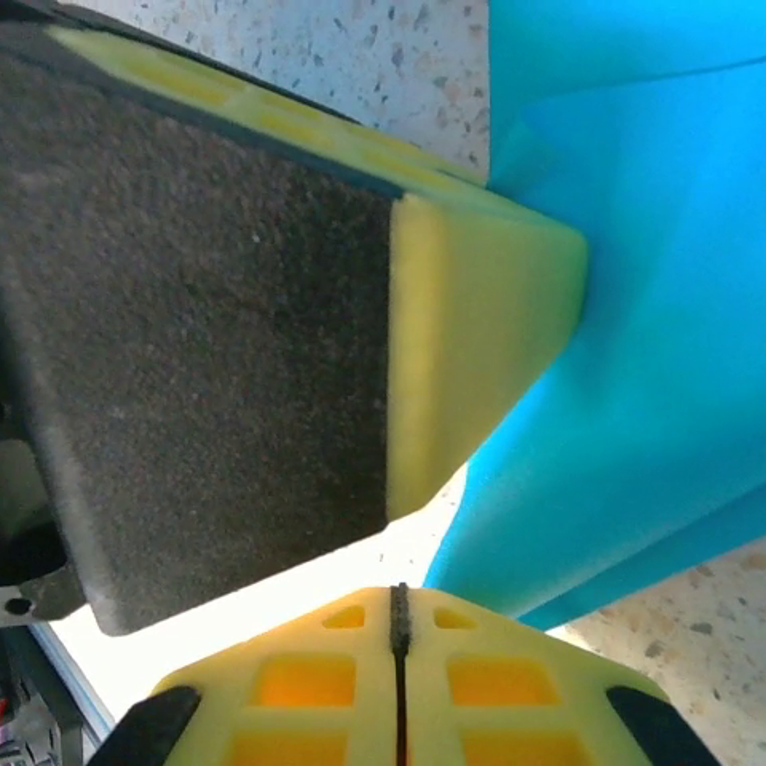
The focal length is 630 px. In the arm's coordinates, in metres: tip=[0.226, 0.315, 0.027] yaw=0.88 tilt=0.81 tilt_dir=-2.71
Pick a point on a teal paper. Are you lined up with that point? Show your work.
Teal paper: pixel (717, 139)
Spot straight below the gripper: (459, 589)
Gap right in the image ≈ 0.036 m
Gap up in the image ≈ 0.065 m
Image right, in the arm's axes = (cos(yaw), sin(yaw)) = (cos(0.88), sin(0.88)) = (0.637, 0.771)
Image up, in the arm's axes = (-sin(yaw), cos(yaw)) = (-0.771, 0.637)
Move = gap right × image right + gap up × image up = 0.036 × (0.637, 0.771) + 0.065 × (-0.771, 0.637) = (-0.027, 0.069) m
Goal = tip + move = (0.226, 0.315) + (-0.027, 0.069) = (0.199, 0.384) m
Distance to move = √((-0.027)² + 0.069²) = 0.074 m
Lined up (within 0.02 m)? 0.074 ≥ 0.02, so no
